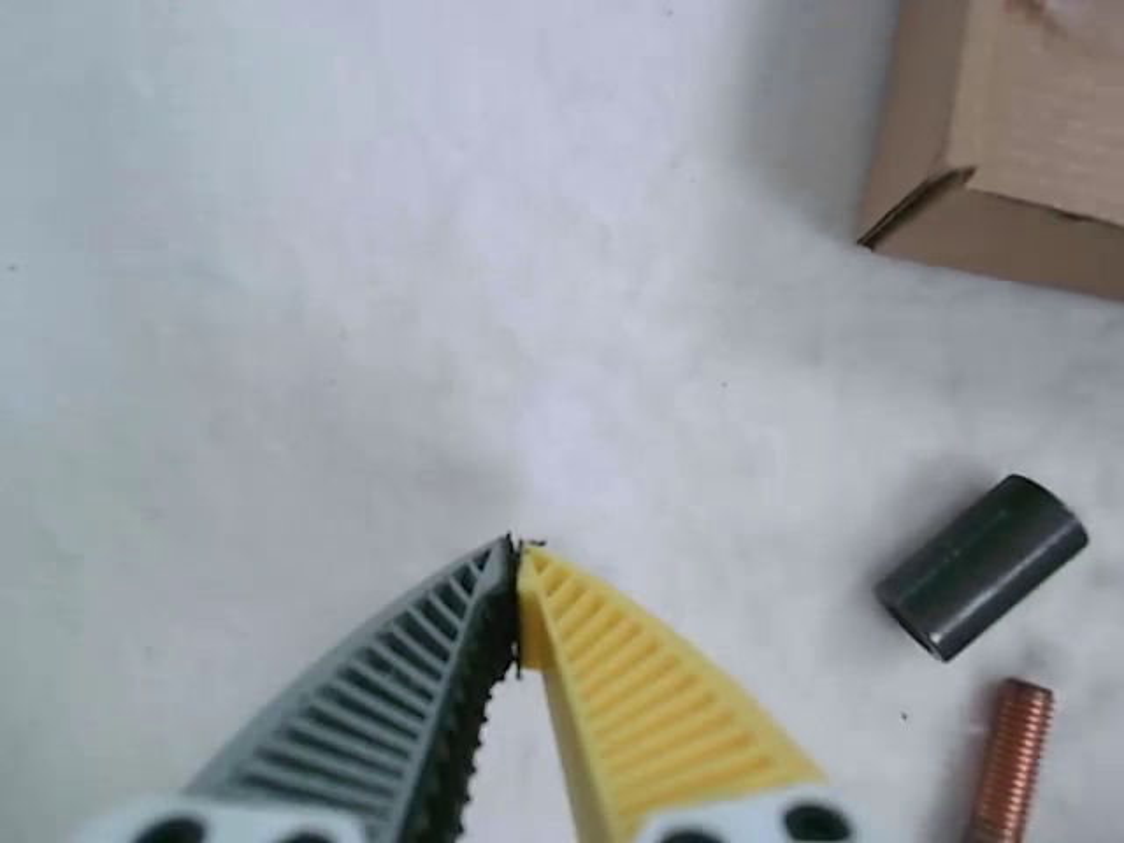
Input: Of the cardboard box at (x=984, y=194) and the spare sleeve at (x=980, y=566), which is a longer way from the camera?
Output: The spare sleeve.
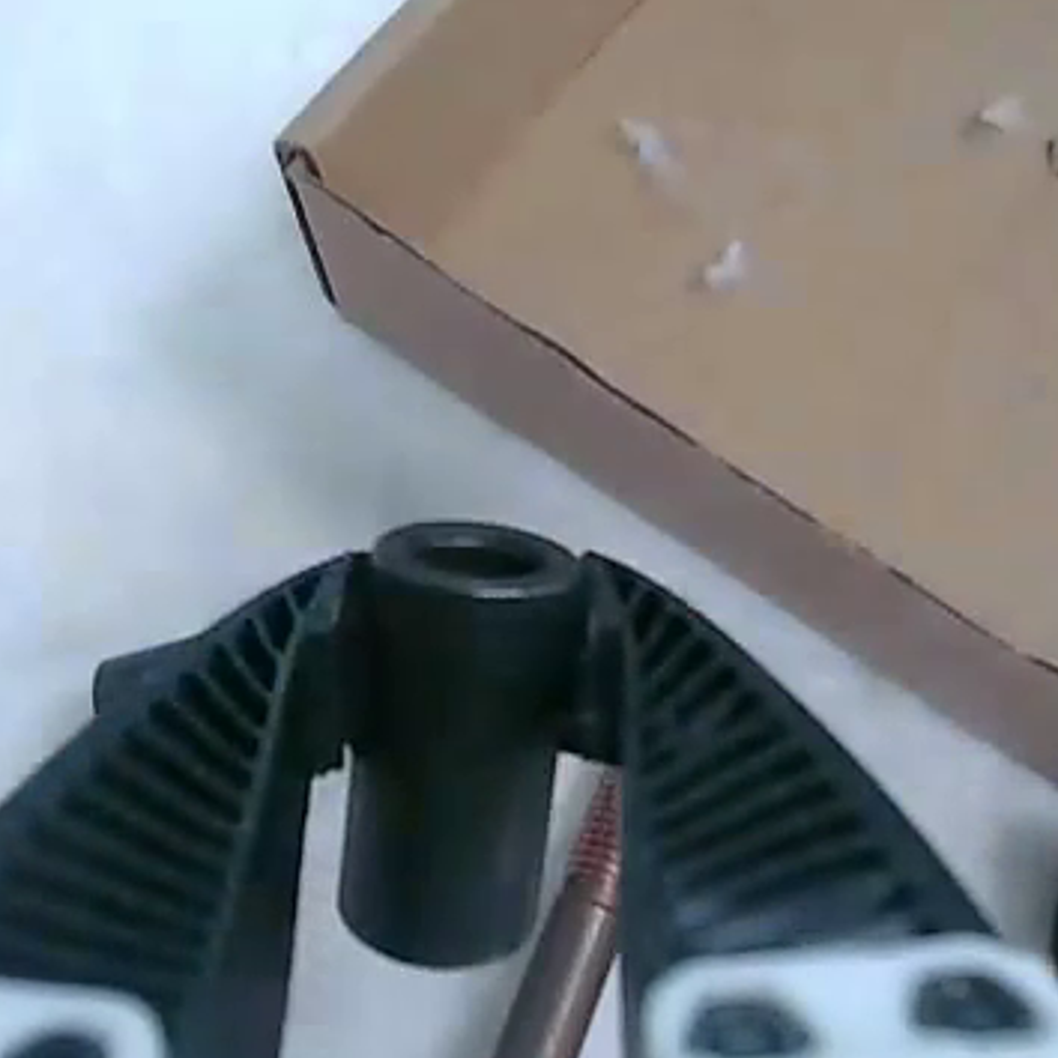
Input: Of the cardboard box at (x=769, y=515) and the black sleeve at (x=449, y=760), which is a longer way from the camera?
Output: The cardboard box.
